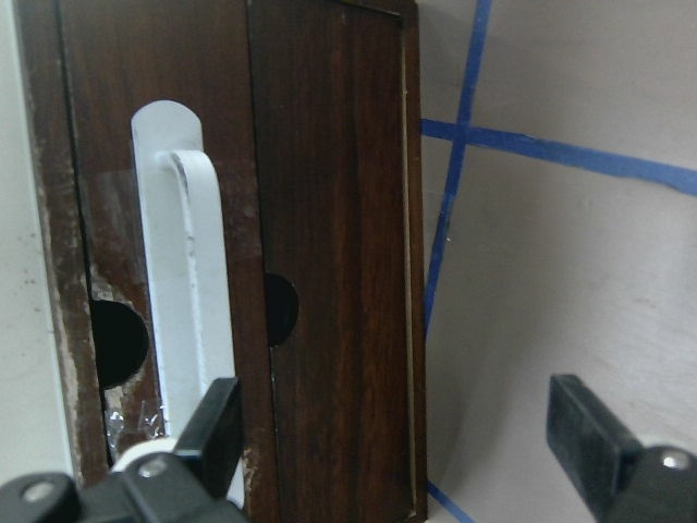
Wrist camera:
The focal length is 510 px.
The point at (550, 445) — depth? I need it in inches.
5.4in.
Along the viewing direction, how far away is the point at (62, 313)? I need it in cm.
20.2cm.
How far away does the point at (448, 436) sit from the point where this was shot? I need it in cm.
33.5cm.
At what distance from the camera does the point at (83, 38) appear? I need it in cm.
19.8cm.
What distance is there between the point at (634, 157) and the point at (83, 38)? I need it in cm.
23.3cm.
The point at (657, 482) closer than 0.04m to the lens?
No.
